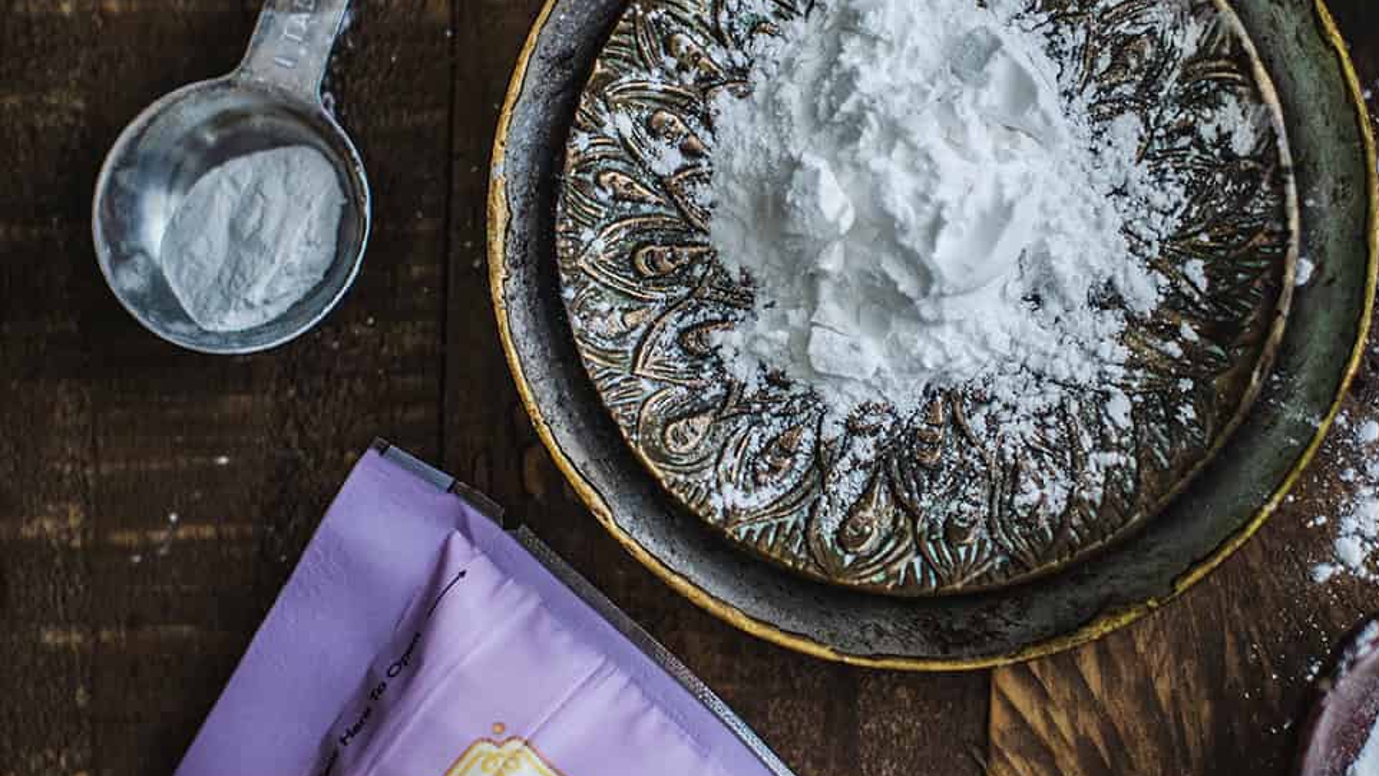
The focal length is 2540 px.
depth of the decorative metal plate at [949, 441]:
40.7 centimeters
